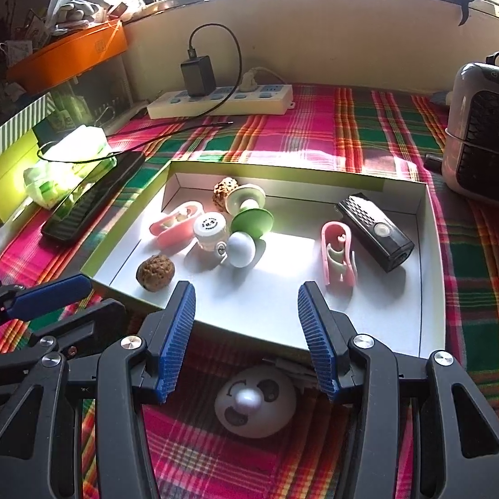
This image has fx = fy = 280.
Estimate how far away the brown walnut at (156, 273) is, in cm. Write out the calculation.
Real span: about 2.5 cm
Edges: (143, 261), (168, 285)
Span in the image = sqrt((168 - 143)^2 + (285 - 261)^2) = 35 px
Depth = focal length * real span / span in the image = 280 * 2.5 / 35 = 20.0 cm
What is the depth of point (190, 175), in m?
0.278
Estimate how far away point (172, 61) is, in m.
0.519
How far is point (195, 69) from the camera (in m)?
0.407
